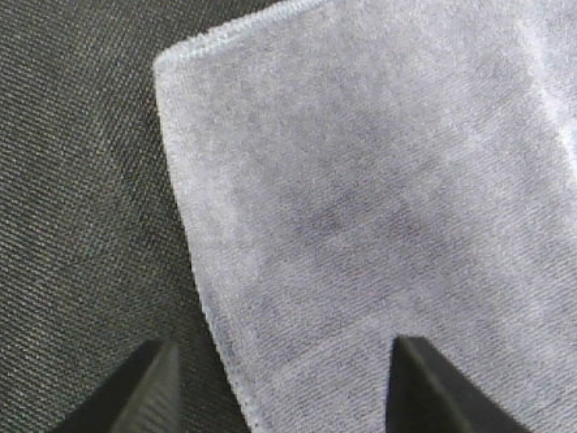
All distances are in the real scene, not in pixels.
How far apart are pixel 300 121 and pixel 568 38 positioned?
0.099 meters

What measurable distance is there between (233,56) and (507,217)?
0.111 m

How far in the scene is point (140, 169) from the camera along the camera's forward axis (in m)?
0.227

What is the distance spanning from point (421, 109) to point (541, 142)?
4.2cm

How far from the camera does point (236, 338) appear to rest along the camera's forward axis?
213mm

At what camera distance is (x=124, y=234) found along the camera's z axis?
22.1 centimetres

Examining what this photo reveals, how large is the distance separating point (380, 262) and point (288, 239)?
0.032 m

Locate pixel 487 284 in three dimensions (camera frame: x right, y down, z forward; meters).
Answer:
(0.066, 0.022, 0.215)

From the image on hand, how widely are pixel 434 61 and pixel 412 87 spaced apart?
0.041 feet

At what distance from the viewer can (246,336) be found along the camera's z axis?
0.213 meters

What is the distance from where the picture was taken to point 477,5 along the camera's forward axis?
0.761 feet

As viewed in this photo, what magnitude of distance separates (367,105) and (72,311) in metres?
0.123

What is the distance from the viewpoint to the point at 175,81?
22.9 cm

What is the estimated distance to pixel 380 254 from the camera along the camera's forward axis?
0.713 ft

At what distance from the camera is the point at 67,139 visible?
0.227 metres

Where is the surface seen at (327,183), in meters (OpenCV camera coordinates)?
(0.014, -0.011, 0.222)

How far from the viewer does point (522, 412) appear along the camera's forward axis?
207 millimetres

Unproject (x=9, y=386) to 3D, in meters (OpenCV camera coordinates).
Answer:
(-0.091, 0.056, 0.212)
